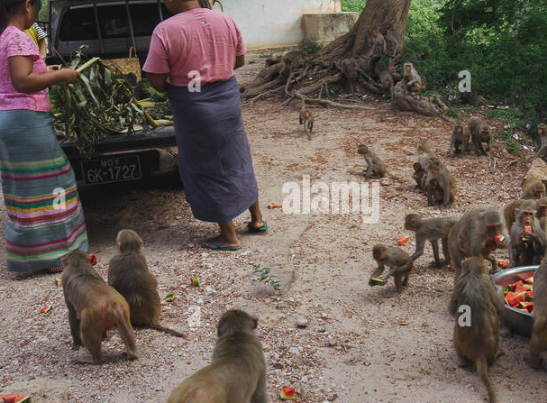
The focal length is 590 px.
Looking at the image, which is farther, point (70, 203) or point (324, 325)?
point (70, 203)

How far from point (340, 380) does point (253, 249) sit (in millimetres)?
2697

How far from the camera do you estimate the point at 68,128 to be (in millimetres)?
6792

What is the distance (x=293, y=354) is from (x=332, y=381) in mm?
493

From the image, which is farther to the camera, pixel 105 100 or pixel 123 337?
pixel 105 100

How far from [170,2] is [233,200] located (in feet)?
6.87

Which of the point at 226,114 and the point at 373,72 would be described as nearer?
the point at 226,114

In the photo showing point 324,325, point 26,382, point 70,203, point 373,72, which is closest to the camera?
point 26,382

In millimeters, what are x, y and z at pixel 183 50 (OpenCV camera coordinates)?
(-851, -1459, 5950)

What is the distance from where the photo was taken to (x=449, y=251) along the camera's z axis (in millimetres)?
6312

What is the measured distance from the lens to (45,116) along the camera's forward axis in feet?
19.3

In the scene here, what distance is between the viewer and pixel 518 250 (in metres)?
5.97

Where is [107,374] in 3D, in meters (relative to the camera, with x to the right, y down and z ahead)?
(-1.23, 1.31, 4.49)

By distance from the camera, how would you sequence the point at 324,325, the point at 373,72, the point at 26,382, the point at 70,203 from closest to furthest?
the point at 26,382 < the point at 324,325 < the point at 70,203 < the point at 373,72

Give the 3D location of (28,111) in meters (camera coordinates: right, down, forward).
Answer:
(-2.24, -0.82, 5.77)

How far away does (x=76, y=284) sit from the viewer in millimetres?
4723

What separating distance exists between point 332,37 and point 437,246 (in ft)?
83.5

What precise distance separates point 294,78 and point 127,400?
13202 mm

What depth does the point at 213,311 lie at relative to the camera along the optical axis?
551cm

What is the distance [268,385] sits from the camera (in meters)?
4.36

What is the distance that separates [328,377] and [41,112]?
12.0 feet

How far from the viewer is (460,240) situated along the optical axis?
594 cm

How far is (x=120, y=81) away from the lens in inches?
287
